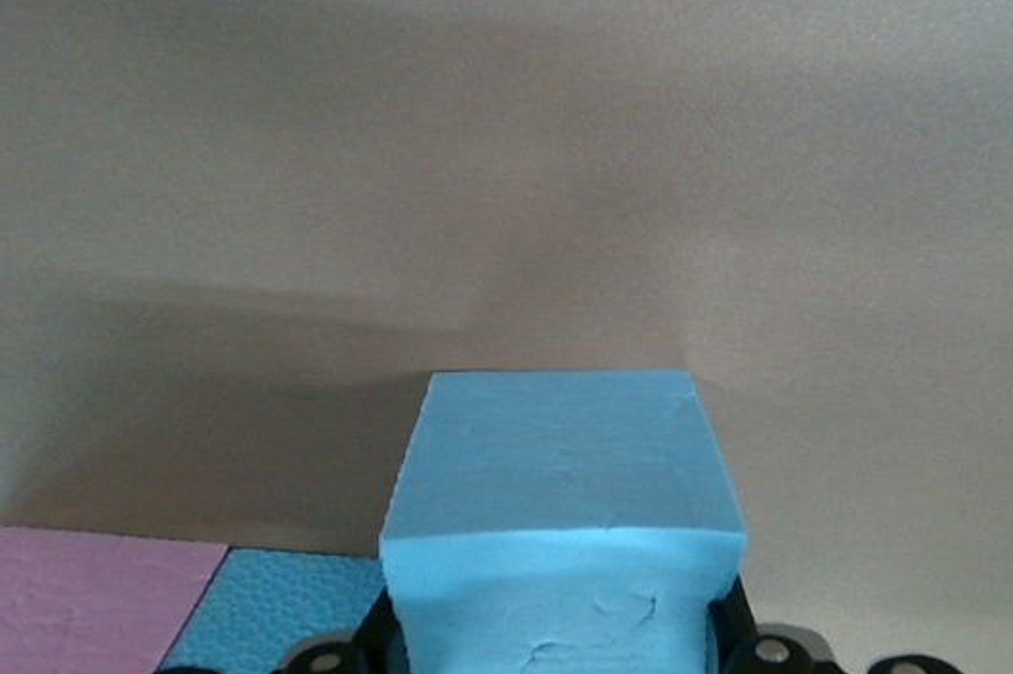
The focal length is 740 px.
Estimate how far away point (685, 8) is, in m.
0.141
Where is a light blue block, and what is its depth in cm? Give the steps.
Location: (562, 531)
Endpoints: (385, 569), (736, 569)
Size in pixels = 736 - 385 = 351 px
Actual size: about 5.9 cm
Distance = focal length * actual size / size in pixels = 740 * 5.9 / 351 = 12.4 cm
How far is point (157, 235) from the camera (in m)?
0.158
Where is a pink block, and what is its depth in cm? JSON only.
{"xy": [96, 606], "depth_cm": 17.6}
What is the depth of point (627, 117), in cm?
14.9
